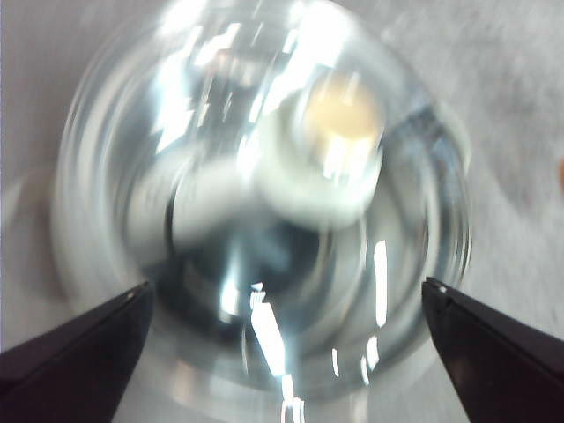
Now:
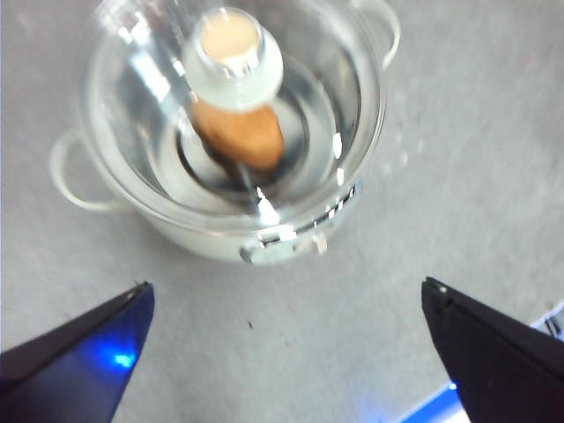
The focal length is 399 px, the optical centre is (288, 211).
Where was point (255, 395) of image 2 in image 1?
out of view
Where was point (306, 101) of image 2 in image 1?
hidden
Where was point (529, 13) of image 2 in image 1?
[539, 145]
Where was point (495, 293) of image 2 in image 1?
out of view
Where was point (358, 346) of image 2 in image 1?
out of view
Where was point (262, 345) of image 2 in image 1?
out of view
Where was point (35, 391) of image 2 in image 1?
on the gripper
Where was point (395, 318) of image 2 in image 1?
out of view
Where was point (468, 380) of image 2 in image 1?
on the gripper
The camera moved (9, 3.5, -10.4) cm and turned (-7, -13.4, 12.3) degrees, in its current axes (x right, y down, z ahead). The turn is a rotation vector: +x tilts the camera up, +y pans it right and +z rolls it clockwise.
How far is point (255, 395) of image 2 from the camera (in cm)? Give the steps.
In image 1: out of view, so can't triangulate
Depth ≈ 40.3 cm
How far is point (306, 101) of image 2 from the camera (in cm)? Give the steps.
In image 1: hidden, so can't triangulate
Depth ≈ 42.4 cm
